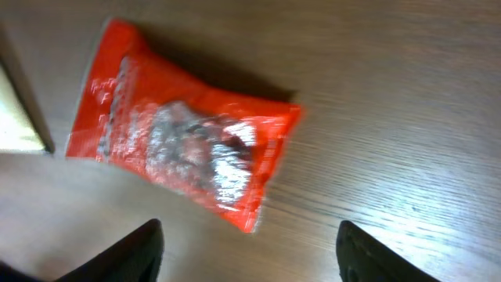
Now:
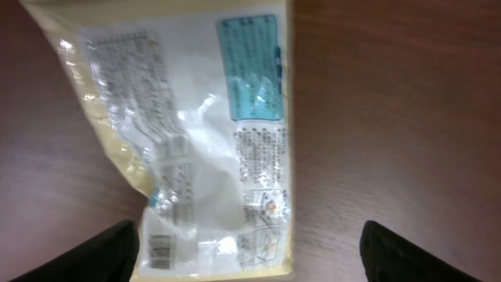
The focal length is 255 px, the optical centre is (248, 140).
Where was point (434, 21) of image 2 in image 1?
out of view
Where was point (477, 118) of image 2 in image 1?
[393, 45]
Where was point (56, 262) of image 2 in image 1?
on the gripper
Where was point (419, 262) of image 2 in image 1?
on the gripper
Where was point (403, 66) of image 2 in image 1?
out of view
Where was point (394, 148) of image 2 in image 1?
[312, 88]
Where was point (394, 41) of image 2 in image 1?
out of view
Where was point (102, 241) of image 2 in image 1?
on the gripper
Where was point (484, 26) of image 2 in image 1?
out of view
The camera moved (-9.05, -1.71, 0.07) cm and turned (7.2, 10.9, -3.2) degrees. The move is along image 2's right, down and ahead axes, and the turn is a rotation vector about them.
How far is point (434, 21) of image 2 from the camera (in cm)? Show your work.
Same point in image 1: out of view, so can't triangulate
Depth ≈ 15.0 cm
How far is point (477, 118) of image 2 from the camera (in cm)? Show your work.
Same point in image 1: (393, 45)
Lens distortion: small
With the camera's turn undone = (393, 45) rotated by (-7.2, -10.9, 3.2) degrees = (334, 92)
Parallax in x = 334 - 477 = -143 px
Pixels from centre = 334 - 248 = 86 px
Depth = (focal length * move right - pixels from centre * move ahead) / parallax = (255 * (-9.05) - 86 * 0.07) / (-143) = (-2307.75 - 6.02) / (-143) = -2313.77 / (-143) = 16.2 cm
